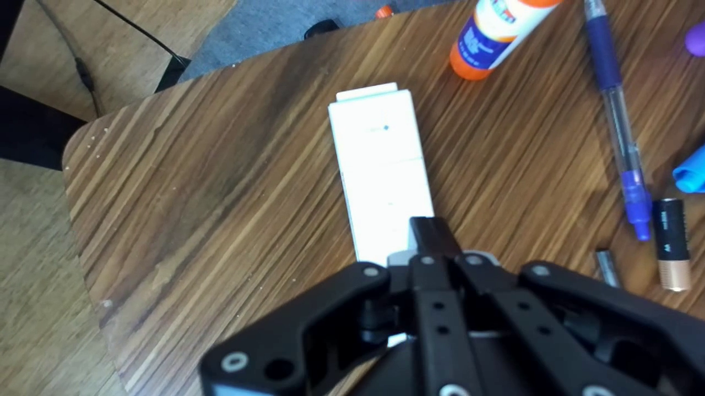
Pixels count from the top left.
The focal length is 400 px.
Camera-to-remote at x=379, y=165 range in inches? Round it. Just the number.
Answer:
8
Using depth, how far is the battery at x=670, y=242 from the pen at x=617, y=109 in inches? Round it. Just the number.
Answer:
3
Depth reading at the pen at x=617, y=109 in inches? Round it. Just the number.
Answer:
9
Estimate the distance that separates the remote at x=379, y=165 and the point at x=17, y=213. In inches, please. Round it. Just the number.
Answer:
54
